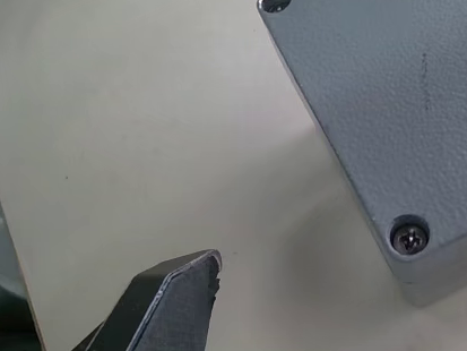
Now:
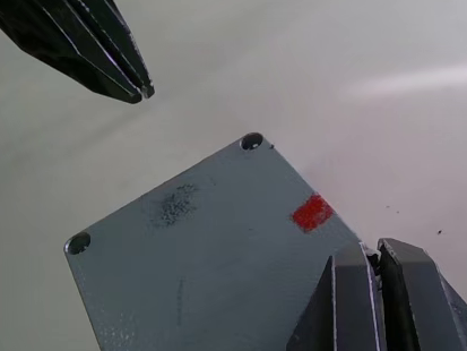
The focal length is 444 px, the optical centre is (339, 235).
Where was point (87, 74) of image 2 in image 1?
out of view
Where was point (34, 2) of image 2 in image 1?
out of view
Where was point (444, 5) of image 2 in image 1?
out of view
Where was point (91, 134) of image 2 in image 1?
out of view
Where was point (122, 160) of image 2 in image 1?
out of view
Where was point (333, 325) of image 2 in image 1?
on the gripper
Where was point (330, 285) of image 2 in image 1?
on the gripper
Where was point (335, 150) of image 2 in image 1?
out of view
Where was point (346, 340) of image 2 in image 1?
on the gripper
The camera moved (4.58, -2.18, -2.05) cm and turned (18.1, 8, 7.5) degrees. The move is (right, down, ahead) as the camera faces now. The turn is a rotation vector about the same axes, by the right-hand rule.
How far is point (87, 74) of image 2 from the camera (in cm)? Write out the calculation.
Match in image 1: out of view, so can't triangulate
Depth by eye: about 13.2 cm
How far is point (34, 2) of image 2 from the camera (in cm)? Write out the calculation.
Match in image 1: out of view, so can't triangulate
Depth by eye: about 13.0 cm
